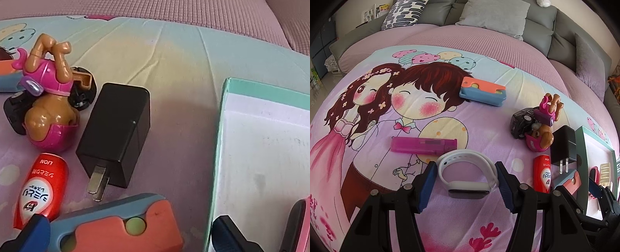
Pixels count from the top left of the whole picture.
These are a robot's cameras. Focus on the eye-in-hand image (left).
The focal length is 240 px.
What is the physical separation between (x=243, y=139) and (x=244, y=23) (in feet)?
0.87

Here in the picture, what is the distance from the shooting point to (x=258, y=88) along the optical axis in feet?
0.53

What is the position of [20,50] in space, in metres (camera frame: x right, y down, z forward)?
(-0.088, -0.053, 0.135)

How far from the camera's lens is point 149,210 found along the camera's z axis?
0.11 metres

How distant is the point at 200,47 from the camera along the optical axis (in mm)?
244

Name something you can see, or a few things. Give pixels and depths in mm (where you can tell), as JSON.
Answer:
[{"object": "red Lion bottle", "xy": [41, 190], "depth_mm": 122}, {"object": "toy dog", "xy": [51, 107], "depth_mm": 141}, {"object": "black charger", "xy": [118, 134], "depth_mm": 123}, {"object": "tray", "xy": [218, 172]}, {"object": "coral-and-blue foam case", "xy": [114, 240], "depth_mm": 103}]

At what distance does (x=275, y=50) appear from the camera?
25.6cm

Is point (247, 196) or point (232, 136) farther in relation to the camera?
point (232, 136)

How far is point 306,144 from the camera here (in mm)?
159

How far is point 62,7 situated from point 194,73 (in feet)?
1.04

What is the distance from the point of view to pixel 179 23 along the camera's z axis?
11.49 inches

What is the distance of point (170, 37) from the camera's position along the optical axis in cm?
25.8

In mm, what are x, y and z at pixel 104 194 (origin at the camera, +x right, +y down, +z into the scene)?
(-31, 42, 138)

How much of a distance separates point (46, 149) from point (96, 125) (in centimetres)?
4.7

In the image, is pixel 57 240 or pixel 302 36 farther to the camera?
pixel 302 36

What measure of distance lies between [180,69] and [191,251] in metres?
0.16

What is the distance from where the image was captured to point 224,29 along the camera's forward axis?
0.32 meters

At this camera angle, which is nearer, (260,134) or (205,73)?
(260,134)
